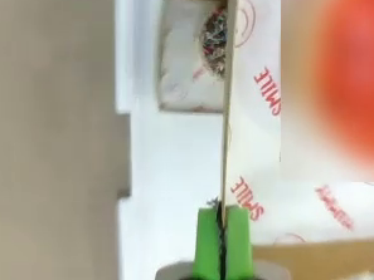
need distance pixel column 113, row 117 to pixel column 6, row 84
[cm] Just the number.

12.4

What's the z-distance of pixel column 24, row 233 from the camera, in cm? Just the number.

51.2

Which has the lower depth value, pixel column 105, row 245 or pixel column 6, row 84?

pixel column 6, row 84

How far does pixel column 206, row 131 sit from pixel column 105, row 245, in cm? Just the number.

18.7

How long would a straight line from pixel column 179, row 54 to pixel column 63, row 154 be, in cm? Just the number.

17.0

distance camera pixel column 179, row 54
[cm] Just the number.

48.6

